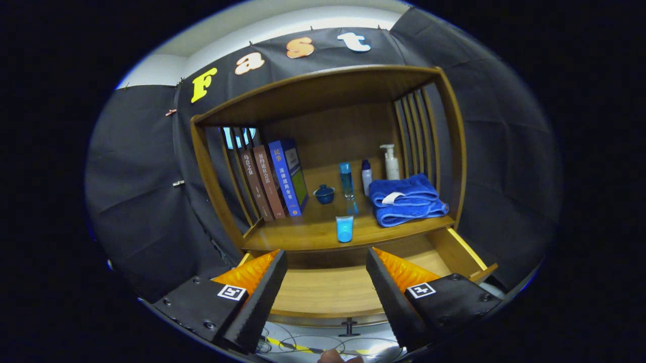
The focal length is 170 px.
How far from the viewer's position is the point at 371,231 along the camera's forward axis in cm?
34.0

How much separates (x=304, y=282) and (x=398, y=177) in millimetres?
442

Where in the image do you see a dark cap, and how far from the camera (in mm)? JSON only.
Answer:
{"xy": [366, 165], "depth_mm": 485}

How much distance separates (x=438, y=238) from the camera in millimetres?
319

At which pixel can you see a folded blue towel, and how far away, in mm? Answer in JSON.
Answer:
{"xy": [406, 199], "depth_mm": 332}

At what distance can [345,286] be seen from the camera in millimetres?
307

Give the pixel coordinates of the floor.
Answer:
(313, 345)

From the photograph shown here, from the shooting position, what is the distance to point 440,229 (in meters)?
0.282

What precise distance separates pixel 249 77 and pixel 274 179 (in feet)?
3.054

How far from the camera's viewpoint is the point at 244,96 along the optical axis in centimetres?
23.7

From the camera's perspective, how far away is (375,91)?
0.350 metres

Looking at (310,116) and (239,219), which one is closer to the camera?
(310,116)

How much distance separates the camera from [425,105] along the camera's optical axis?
0.308 m

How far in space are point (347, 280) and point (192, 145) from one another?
128.4 cm

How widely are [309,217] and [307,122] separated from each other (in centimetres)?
37.6

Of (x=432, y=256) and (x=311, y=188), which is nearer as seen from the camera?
(x=432, y=256)

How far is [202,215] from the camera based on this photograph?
92.7cm

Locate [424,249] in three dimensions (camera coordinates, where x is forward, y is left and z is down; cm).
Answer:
(34.7, -25.3, 18.2)

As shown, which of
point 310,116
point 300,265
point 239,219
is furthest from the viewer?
point 239,219

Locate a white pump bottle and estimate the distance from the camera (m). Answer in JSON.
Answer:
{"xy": [390, 161], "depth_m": 0.475}

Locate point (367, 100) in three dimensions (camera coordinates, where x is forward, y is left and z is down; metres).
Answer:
(0.457, -0.131, -0.327)

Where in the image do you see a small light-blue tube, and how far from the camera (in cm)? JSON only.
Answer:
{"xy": [344, 229], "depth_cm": 34.6}

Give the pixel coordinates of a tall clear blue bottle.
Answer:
(346,180)
